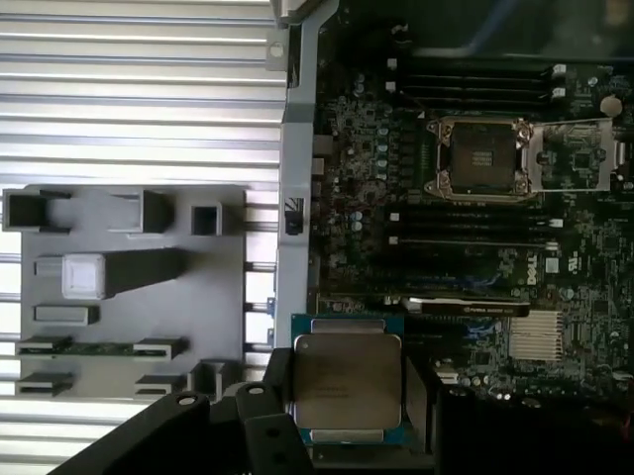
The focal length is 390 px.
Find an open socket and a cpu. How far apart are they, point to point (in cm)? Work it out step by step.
Open socket: at (482, 159), depth ~ 35.1 cm
Cpu: at (347, 380), depth ~ 15.5 cm
Difference in the image plane ~ 18.9 cm
Depth difference = 35.1 - 15.5 = 19.6 cm
Total distance = sqrt(difference in the image plane**2 + depth difference**2) = sqrt(18.9**2 + 19.6**2) = 27.2 cm
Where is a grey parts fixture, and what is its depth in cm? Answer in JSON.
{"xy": [120, 287], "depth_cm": 26.1}
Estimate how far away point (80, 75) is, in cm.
38.5
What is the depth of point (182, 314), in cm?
37.7
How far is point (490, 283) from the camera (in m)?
0.353
